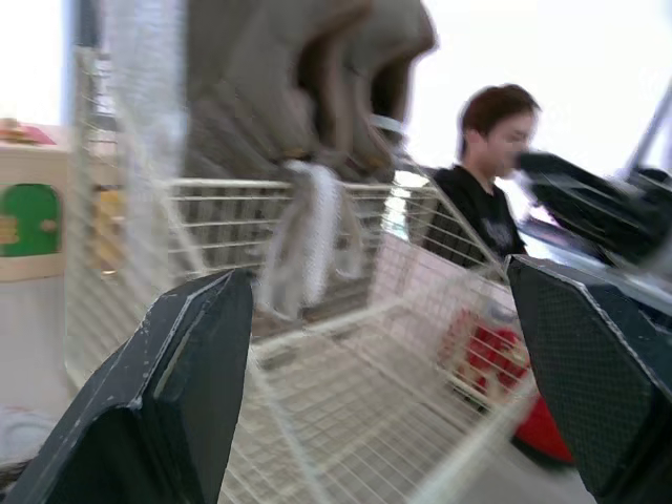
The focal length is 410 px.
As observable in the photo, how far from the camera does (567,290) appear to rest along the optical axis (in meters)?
0.074

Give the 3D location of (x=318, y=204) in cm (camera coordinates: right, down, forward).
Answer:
(-1.0, -2.3, 20.7)

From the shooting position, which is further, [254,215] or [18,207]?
[18,207]

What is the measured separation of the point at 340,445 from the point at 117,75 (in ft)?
0.887

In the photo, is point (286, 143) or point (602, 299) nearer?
point (602, 299)

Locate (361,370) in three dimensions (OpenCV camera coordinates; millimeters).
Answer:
(22, 115, 396)

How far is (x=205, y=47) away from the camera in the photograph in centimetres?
17.0

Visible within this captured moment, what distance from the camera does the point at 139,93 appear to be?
0.185m

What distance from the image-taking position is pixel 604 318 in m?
0.066

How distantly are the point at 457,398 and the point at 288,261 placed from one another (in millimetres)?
259

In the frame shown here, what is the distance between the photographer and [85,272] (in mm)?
254

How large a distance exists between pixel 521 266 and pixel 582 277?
0.017 m

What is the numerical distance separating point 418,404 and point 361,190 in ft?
0.696

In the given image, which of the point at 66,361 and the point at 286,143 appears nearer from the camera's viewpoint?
the point at 286,143

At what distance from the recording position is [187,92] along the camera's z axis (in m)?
0.179

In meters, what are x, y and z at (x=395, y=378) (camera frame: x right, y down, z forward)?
(0.055, 0.124, 0.398)

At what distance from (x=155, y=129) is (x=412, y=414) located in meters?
0.297

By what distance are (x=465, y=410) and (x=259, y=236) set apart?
0.891 feet

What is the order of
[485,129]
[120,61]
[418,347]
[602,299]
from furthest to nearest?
[485,129] → [418,347] → [120,61] → [602,299]

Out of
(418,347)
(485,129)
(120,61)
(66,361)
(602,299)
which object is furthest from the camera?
(485,129)

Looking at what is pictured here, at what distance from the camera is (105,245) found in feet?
0.782

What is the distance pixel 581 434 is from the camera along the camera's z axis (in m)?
0.071

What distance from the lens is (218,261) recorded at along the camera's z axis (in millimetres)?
216
